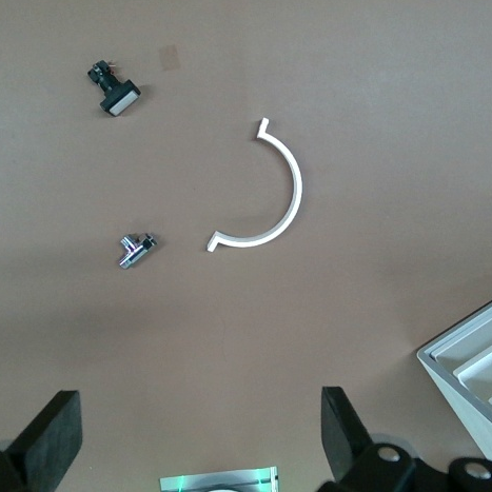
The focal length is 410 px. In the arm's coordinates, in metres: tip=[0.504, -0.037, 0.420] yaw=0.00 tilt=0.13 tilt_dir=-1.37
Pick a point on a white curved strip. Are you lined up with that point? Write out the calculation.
White curved strip: at (219, 238)
Where the gripper would land: (213, 223)
Gap right in the image ≈ 0.009 m
Gap up in the image ≈ -0.021 m
Image right, in the arm's axes = (cos(yaw), sin(yaw)) = (cos(0.00), sin(0.00)) = (1.000, 0.000)
Image up, in the arm's axes = (-sin(yaw), cos(yaw)) = (0.000, 1.000)
Move = gap right × image right + gap up × image up = 0.009 × (1.000, 0.000) + (-0.021) × (0.000, 1.000) = (0.009, -0.021) m
New position = tip + move = (0.504, -0.037) + (0.009, -0.021) = (0.513, -0.058) m
Distance to move = √(0.009² + (-0.021)²) = 0.023 m
Lined up (within 0.02 m)? 0.023 ≥ 0.02, so no
